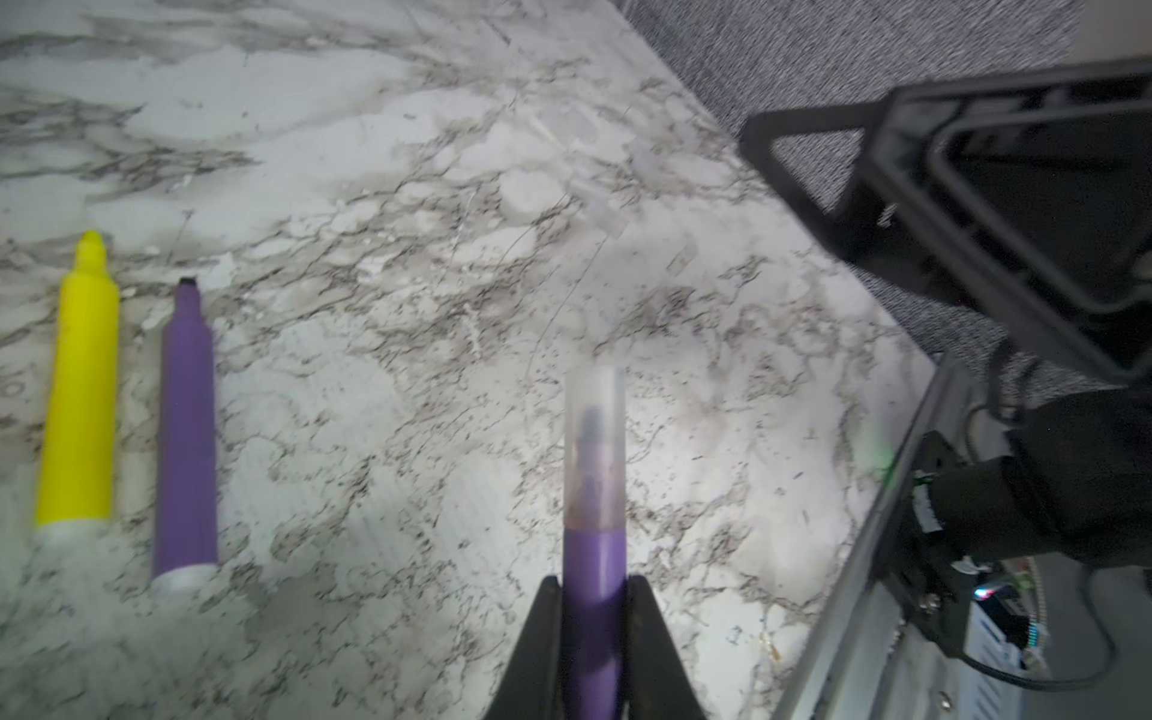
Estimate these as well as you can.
How long would the outer purple pen at (x=186, y=556) be if I held it up to a ruler?
11.7cm
